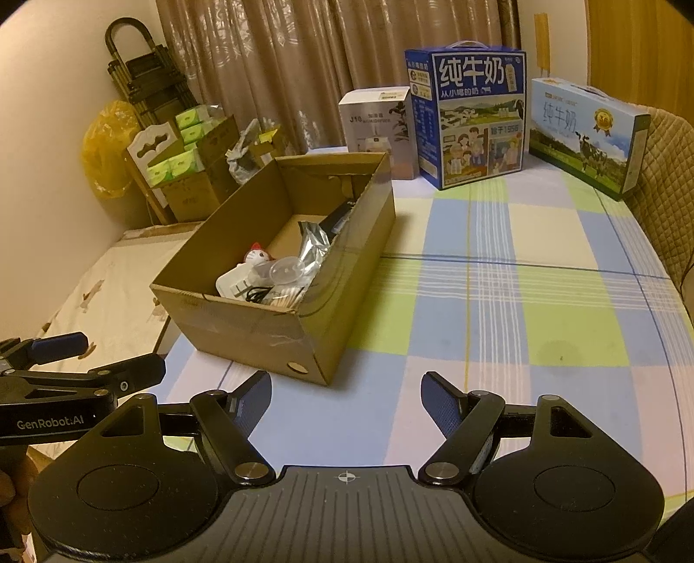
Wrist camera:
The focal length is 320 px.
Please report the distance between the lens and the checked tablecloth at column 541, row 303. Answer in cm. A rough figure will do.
38 centimeters
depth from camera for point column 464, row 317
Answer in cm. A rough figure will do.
39 centimeters
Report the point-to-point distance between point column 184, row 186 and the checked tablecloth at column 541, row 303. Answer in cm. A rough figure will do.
130 centimeters
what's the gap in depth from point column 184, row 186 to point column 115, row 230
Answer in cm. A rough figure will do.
24 centimeters
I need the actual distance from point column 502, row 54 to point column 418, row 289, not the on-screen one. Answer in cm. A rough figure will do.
47 centimeters
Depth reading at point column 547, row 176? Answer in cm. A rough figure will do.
58 centimeters
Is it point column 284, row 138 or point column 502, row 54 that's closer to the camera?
point column 502, row 54
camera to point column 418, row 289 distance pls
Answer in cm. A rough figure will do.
44 centimeters
